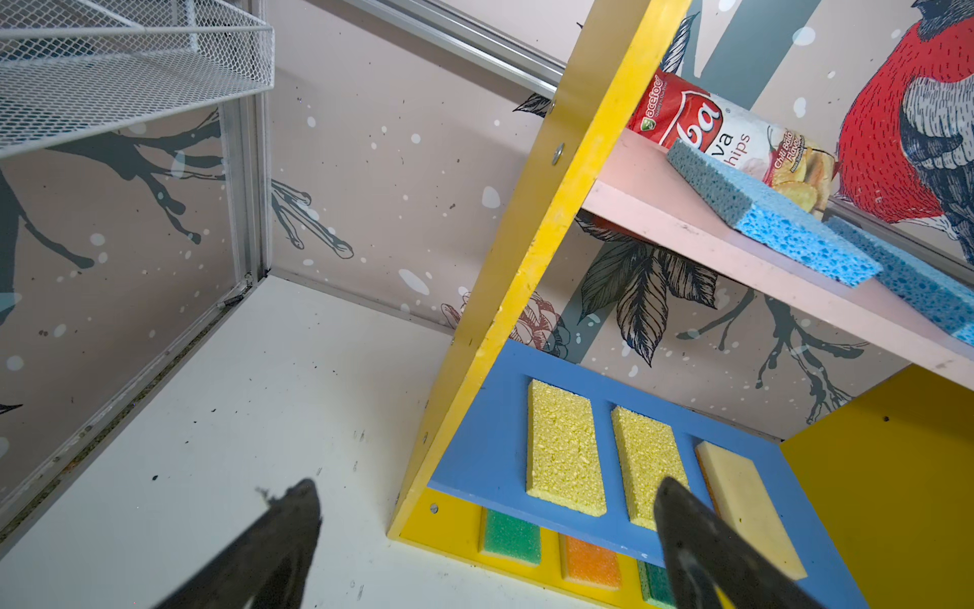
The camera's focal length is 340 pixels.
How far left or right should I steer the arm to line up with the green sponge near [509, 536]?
3.1 centimetres to the right.
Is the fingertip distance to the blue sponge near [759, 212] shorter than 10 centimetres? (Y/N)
N.
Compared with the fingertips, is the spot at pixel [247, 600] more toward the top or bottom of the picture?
Bottom.
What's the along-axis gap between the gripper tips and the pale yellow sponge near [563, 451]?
Approx. 18.2 centimetres.
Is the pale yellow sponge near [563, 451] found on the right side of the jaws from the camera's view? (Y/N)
Y.
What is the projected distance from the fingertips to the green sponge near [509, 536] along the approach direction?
Approx. 17.5 centimetres.
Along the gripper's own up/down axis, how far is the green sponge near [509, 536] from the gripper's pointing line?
31.9 centimetres down.
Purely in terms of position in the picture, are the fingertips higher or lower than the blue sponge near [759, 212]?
Lower.
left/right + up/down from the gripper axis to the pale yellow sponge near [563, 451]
8.2 centimetres to the right, 19.8 centimetres down.
